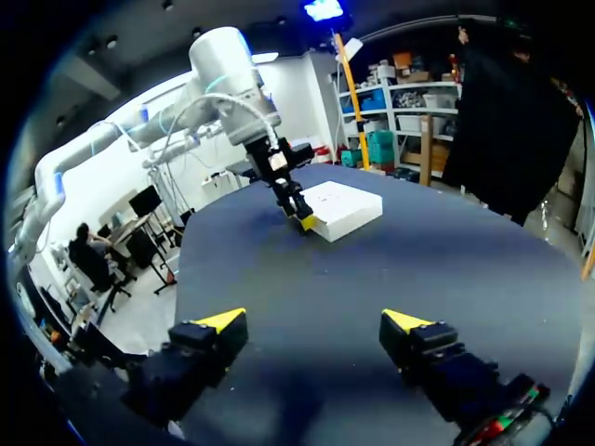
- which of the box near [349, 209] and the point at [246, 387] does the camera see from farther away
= box near [349, 209]
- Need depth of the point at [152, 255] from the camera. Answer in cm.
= 214.0
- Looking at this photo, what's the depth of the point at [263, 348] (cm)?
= 21.2
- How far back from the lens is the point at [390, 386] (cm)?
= 14.1
